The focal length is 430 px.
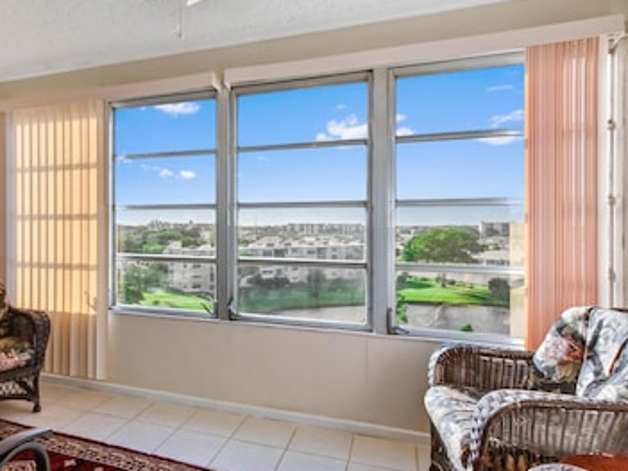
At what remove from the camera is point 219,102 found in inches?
118

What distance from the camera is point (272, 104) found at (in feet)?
9.90

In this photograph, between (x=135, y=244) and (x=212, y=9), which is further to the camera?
(x=135, y=244)

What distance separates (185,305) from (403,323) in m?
1.53

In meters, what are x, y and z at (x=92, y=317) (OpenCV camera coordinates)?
(-1.75, 0.65, 3.05)

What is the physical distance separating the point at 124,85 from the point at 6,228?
1.64 meters

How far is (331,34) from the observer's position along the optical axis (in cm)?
289

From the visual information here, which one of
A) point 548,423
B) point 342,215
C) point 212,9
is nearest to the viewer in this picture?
point 548,423

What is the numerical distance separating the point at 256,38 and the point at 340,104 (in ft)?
2.45

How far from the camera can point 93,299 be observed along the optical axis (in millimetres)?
3038

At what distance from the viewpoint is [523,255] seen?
2770mm

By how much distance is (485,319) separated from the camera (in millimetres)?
2835

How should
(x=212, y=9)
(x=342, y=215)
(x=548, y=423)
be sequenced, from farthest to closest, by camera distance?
(x=342, y=215), (x=212, y=9), (x=548, y=423)

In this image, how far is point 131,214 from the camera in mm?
3208

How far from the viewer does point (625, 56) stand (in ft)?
8.84

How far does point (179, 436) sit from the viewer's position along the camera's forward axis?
2560 mm

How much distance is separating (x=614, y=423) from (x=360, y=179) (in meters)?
1.70

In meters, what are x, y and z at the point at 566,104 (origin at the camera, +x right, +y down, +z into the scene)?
(1.26, -0.70, 2.67)

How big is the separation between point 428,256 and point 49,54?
3086mm

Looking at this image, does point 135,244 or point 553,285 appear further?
point 135,244

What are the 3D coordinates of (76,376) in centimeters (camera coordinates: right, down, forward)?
(-194, 115, 312)

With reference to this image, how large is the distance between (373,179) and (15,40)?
2654 millimetres
